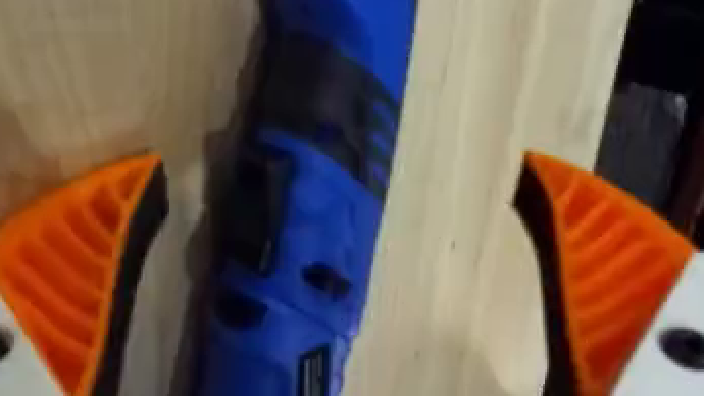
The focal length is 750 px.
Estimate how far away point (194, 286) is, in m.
0.23
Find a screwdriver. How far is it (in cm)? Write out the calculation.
Location: (309, 184)
Opposite edges: (234, 179), (382, 208)
Size in the image = √((382 − 234)² + (208 − 179)²) = 151 px
True size ≈ 4.1 cm
Distance from the camera = focal length × true size ÷ size in the image = 750 × 4.1 ÷ 151 = 20.4 cm
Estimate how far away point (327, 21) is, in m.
0.19
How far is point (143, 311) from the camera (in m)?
0.22
